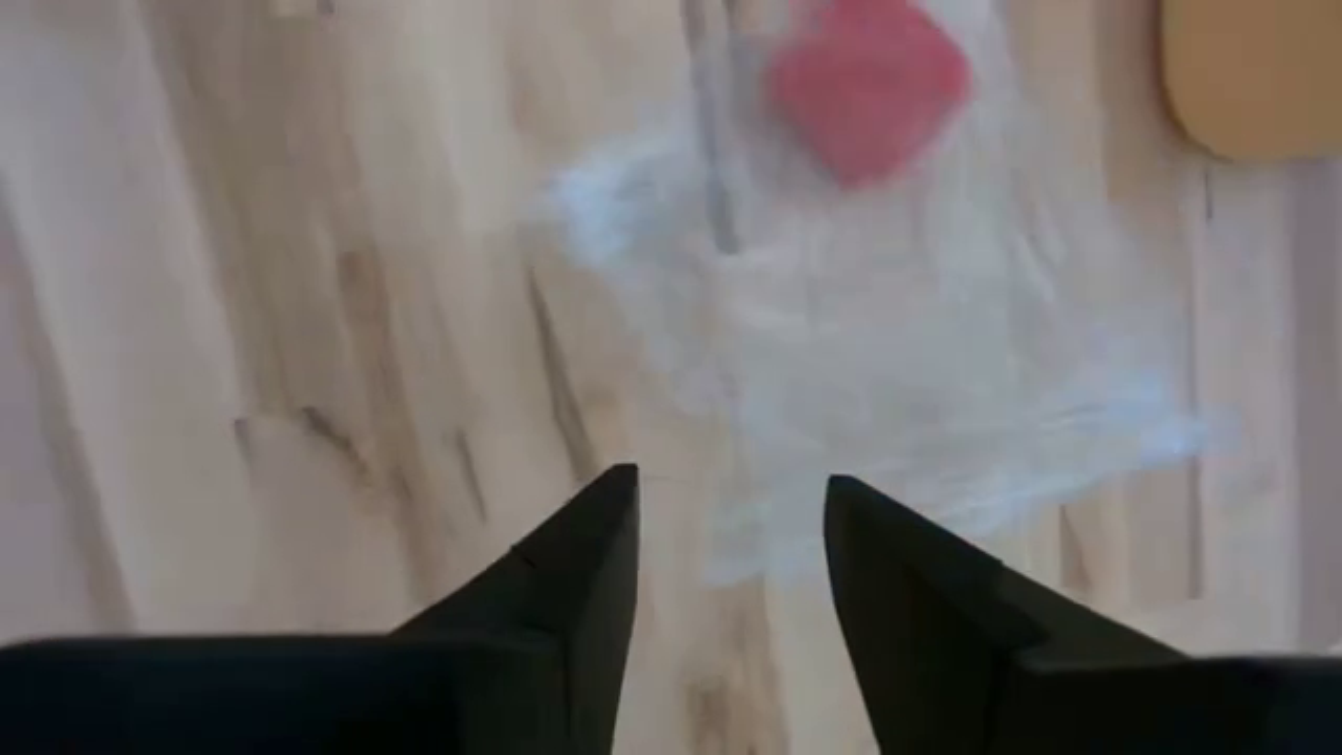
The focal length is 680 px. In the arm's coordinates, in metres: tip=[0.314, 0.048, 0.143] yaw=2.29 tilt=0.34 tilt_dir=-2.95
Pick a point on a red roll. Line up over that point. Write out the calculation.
Red roll: pixel (869, 78)
Where the gripper would land: (635, 402)
Gap right in the image ~ 0.090 m
Gap up in the image ~ 0.126 m
Image right, in the arm's axes = (cos(yaw), sin(yaw)) = (cos(2.29), sin(2.29)) = (-0.659, 0.752)
Image up, in the arm's axes = (-sin(yaw), cos(yaw)) = (-0.752, -0.659)
Move = gap right * image right + gap up * image up = 0.090 * (-0.659, 0.752) + 0.126 * (-0.752, -0.659) = (-0.154, -0.015) m
New position = tip + move = (0.314, 0.048) + (-0.154, -0.015) = (0.160, 0.033) m
Distance to move = sqrt((-0.154)**2 + (-0.015)**2) = 0.155 m
Already lined up (within 0.02 m)? 0.155 >= 0.02, so no
